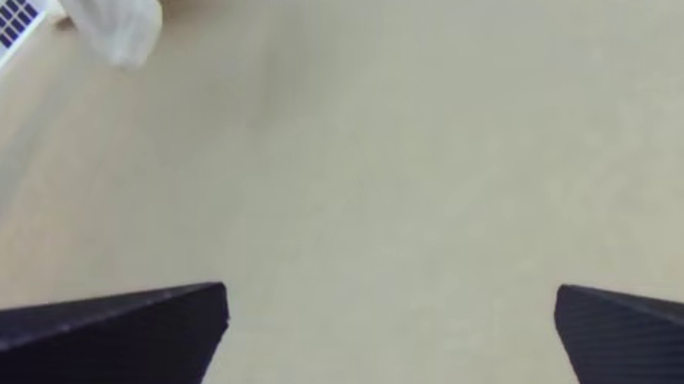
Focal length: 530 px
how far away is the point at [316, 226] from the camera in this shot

approximately 31.5 cm

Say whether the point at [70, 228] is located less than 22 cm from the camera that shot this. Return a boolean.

false

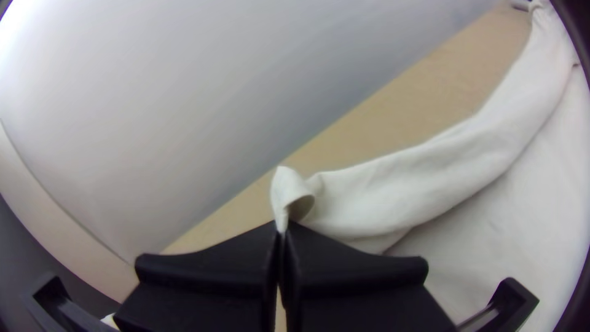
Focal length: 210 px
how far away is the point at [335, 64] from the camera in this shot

approximately 34.3 cm

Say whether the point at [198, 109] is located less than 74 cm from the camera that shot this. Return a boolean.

true

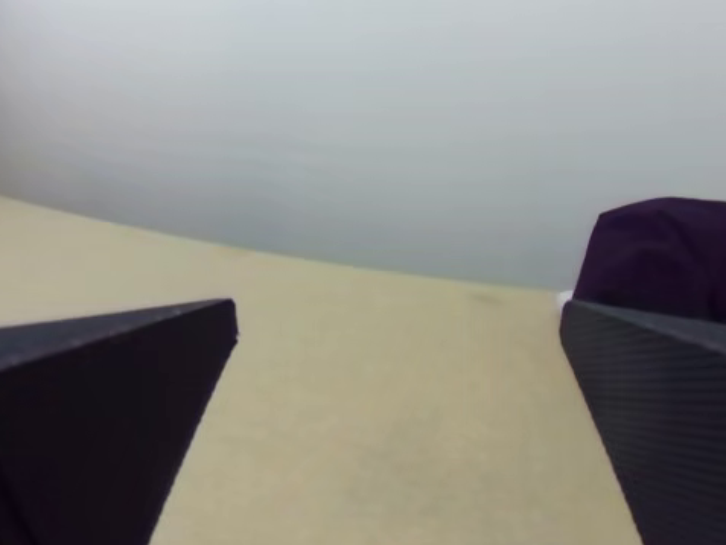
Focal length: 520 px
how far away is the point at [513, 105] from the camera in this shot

approximately 60.6 cm

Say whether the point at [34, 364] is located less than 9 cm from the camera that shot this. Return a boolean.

true

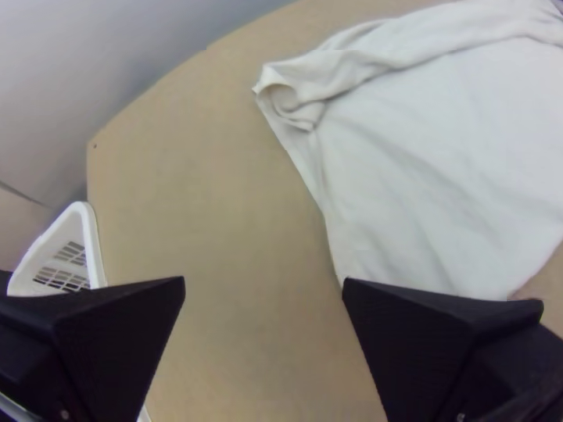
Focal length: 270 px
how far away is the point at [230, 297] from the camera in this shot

approximately 21.9 cm

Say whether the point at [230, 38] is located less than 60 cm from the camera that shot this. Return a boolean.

true

